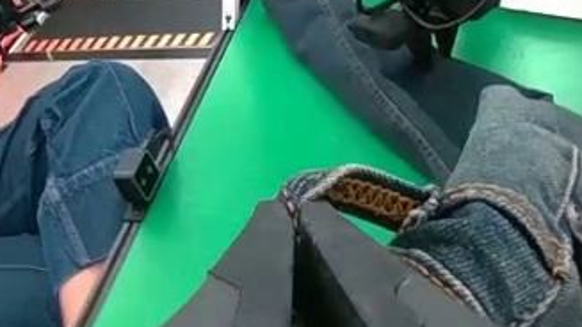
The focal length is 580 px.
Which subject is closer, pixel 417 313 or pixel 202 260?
pixel 417 313

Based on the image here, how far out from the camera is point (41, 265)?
667 millimetres

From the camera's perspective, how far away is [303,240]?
0.090 metres

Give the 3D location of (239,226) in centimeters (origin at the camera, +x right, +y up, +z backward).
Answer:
(-5.5, -6.5, -59.6)

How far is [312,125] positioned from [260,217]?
587 mm

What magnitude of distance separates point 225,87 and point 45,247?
0.989 ft

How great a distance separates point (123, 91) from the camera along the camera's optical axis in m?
0.736

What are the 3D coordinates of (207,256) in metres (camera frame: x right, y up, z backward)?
(-0.085, -0.093, -0.576)

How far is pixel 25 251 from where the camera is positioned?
0.685m

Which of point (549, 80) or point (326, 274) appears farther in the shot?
point (549, 80)

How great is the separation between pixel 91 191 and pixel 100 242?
6.6 cm

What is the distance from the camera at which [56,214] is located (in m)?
0.641

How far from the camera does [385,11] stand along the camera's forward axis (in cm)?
62.1

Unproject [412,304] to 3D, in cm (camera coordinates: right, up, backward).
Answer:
(1.4, -1.6, -6.9)

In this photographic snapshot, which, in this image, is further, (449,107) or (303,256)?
(449,107)

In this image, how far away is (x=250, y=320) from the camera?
6.4 cm

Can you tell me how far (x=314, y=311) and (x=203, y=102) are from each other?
0.677 metres

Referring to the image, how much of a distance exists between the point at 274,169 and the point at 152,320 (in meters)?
0.209

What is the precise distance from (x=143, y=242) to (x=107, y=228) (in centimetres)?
5.8

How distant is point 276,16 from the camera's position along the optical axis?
2.681 ft

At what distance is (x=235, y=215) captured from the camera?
60.6 cm
